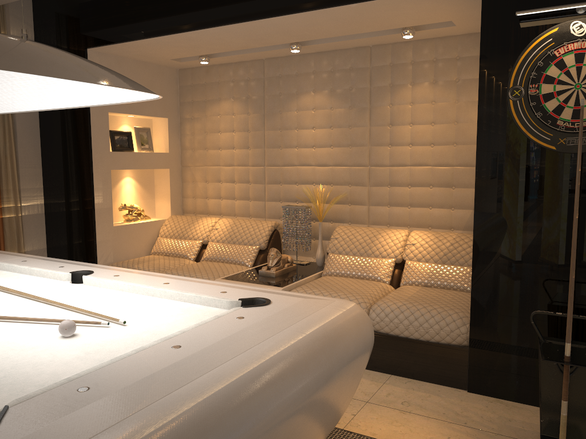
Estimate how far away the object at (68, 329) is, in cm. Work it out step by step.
Endpoints: (58, 328), (76, 328)
Real size ~ 6.0 cm
Apparent size = 76 - 58 = 18 px
Focal length ~ 510 px
Distance = focal length * real size / apparent size = 510 * 6.0 / 18 = 170.0 cm
